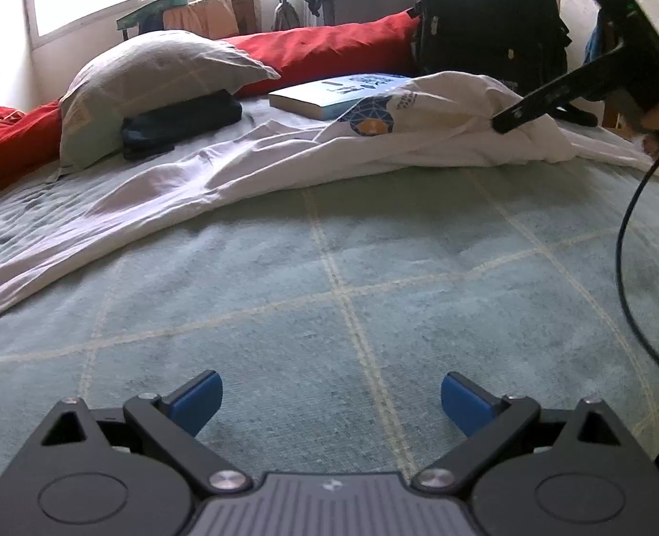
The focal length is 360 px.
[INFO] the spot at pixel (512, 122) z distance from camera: 26 cm
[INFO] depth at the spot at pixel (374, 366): 17 cm
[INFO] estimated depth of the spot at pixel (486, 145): 33 cm
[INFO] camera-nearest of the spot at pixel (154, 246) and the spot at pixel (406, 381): The spot at pixel (406, 381)
